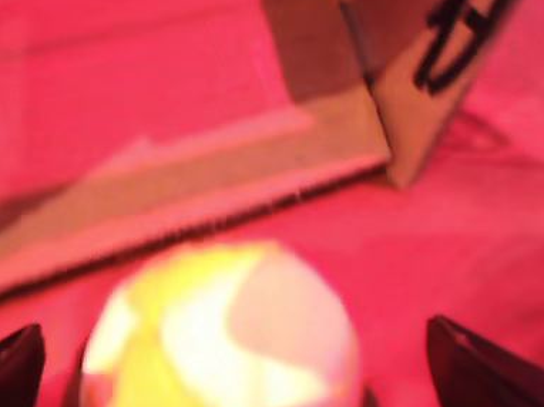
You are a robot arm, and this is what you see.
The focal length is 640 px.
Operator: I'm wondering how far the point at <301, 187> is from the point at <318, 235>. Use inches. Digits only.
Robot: 0.5
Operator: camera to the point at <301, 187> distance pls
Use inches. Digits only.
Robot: 6.9
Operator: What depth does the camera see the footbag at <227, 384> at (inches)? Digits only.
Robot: 4.0
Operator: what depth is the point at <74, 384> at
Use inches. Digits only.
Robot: 5.4
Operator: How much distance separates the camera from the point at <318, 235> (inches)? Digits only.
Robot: 6.9
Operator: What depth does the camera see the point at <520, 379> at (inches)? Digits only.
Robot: 4.1
